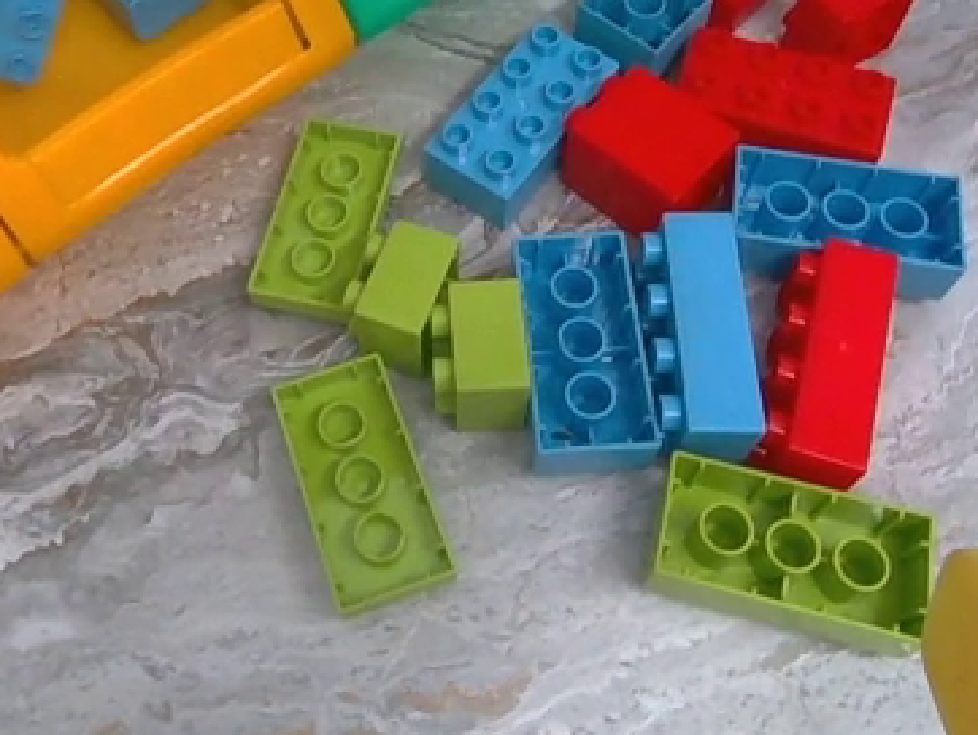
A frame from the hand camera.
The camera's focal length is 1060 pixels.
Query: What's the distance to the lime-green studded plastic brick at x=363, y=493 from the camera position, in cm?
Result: ~28.3 cm
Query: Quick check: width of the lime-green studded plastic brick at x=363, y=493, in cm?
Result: ~3.2 cm
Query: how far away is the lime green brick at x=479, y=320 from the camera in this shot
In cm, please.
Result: ~28.0 cm
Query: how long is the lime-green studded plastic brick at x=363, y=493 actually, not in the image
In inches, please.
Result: ~2.5 in
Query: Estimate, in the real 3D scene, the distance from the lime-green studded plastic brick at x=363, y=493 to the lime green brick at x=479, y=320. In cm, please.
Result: ~5.6 cm
